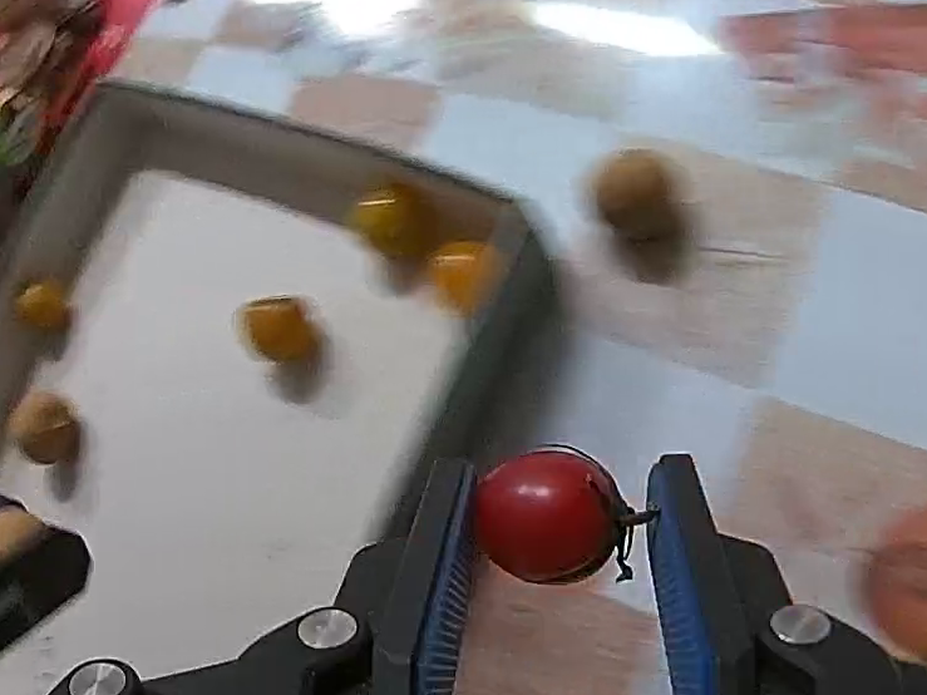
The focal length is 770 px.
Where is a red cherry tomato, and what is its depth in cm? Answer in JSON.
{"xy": [546, 514], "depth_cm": 11.5}
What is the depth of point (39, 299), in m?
0.26
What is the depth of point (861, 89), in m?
0.22
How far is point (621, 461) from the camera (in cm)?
20.2
